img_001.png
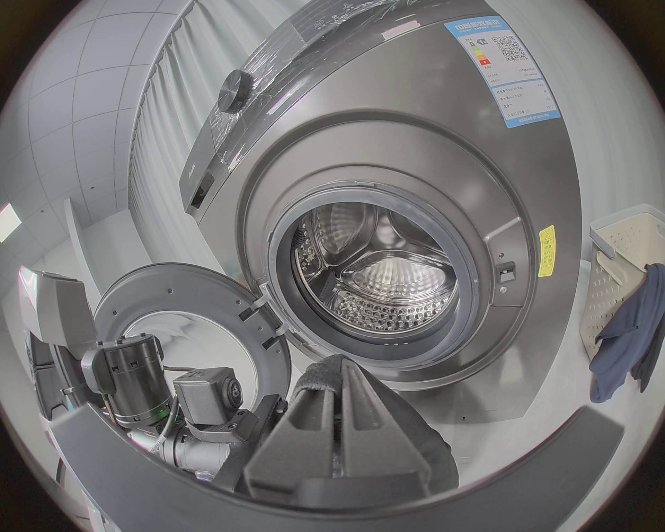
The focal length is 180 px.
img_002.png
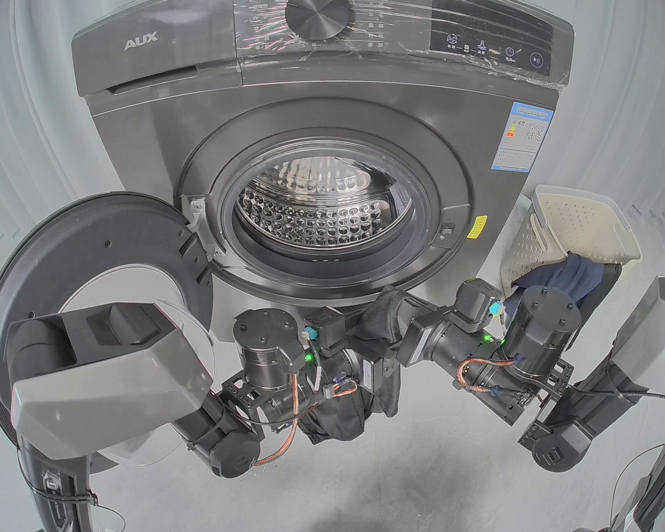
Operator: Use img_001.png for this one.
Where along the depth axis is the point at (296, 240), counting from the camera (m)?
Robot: ~0.317m.
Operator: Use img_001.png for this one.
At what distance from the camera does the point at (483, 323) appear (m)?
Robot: ~0.181m.
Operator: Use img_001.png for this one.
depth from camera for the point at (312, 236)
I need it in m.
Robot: ~0.604m.
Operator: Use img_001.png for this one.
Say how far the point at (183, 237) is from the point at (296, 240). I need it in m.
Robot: ~1.848m.
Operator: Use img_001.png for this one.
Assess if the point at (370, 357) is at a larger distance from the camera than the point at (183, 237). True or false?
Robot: False.
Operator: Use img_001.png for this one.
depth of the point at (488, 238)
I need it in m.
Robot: ~0.143m.
